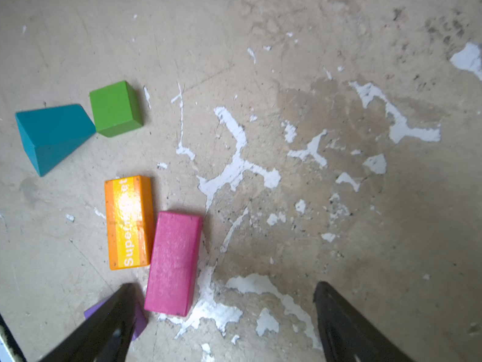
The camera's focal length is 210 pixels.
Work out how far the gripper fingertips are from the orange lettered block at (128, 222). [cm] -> 8.3 cm
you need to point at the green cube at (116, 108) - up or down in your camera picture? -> up
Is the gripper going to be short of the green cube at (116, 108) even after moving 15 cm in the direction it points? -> no
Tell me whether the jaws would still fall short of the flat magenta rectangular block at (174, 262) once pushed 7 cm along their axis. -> no
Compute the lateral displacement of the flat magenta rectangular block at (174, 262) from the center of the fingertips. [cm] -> left by 3.1 cm
